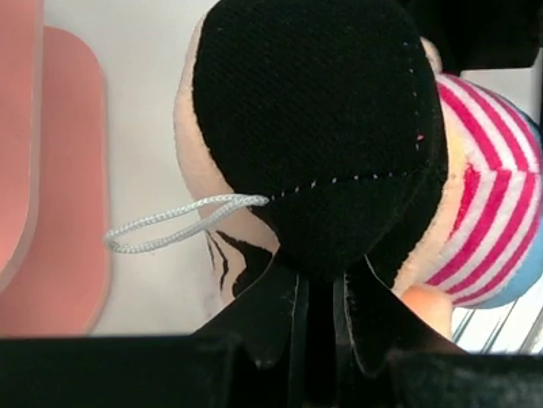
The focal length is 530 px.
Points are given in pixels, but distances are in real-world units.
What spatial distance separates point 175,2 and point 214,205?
2.046ft

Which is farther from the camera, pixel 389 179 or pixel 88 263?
pixel 88 263

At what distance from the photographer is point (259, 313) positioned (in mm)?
90

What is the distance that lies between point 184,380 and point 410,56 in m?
0.099

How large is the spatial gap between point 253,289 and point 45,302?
47.9cm

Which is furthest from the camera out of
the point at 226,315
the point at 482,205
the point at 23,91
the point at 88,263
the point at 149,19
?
the point at 149,19

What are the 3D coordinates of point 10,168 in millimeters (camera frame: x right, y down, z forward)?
(-182, -25, 385)

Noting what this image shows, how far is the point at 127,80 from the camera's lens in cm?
63.8

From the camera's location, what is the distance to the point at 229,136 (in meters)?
0.120

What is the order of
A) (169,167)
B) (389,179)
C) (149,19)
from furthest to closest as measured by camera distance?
(149,19), (169,167), (389,179)

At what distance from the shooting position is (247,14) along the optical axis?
0.404 ft

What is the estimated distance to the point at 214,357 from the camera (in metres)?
0.037

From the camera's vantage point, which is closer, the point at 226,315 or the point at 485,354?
the point at 485,354

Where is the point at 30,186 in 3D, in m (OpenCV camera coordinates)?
(-0.166, -0.013, 0.381)

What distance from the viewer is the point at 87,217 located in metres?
0.557

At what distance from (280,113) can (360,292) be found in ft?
0.144

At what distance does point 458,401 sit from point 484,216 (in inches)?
5.43

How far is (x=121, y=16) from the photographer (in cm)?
67.6

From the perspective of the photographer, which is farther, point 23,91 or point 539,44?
point 23,91

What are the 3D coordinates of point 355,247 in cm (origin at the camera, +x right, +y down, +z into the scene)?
(1.8, 0.9, 11.3)

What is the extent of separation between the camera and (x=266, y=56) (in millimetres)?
120

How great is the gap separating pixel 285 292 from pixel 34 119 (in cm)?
36.0

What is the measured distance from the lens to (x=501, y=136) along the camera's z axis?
15.6 centimetres
